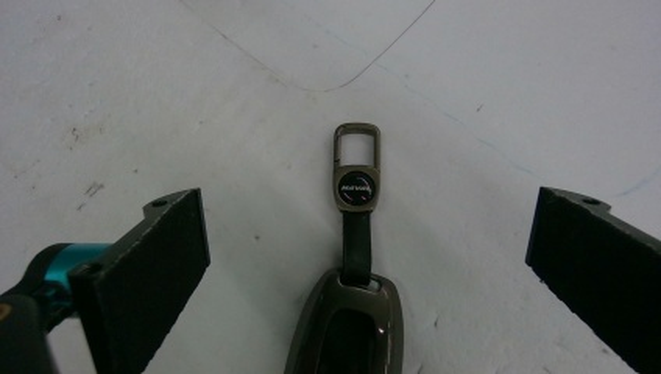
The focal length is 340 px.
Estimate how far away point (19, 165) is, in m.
0.164
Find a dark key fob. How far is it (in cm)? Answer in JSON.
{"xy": [349, 331], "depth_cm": 12.0}
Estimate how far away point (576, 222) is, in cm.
7.7
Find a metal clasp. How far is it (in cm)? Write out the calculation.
Location: (357, 145)
Opposite edges: (334, 167), (379, 167)
Apparent size = 379 − 334 = 45 px
Real size ≈ 2.0 cm
Distance from the camera = focal length × real size / apparent size = 340 × 2.0 / 45 = 15.1 cm
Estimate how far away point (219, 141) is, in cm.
16.1
